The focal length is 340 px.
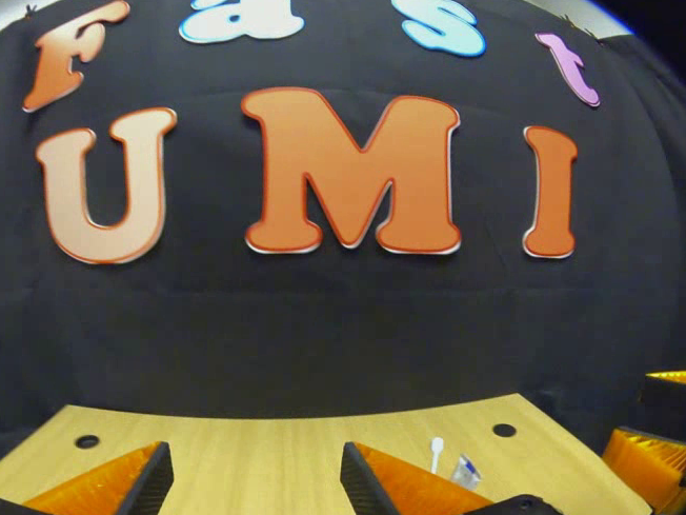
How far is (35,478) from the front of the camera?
241mm

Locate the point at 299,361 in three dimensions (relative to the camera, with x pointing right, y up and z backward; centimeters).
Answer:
(-6.4, -18.3, -49.5)

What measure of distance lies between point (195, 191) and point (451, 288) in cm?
42.8

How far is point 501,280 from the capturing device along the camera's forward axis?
544 mm

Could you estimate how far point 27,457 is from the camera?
280 mm

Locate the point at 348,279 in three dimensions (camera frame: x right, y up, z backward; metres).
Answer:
(0.009, -0.036, -0.496)

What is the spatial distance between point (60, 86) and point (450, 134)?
2.264ft

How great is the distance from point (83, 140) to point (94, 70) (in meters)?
0.172

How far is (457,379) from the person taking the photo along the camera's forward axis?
553 millimetres

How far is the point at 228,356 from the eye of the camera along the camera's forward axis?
1.549 feet

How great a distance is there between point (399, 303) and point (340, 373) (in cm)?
15.6

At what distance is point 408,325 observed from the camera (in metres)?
0.520

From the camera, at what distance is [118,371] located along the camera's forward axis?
0.440m

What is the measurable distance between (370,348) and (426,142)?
37.6 centimetres

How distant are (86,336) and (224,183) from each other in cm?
37.2

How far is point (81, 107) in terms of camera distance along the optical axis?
0.395m

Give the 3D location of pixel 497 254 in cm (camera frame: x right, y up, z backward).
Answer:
(26.7, 1.5, -53.8)

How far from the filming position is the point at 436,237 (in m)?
0.510
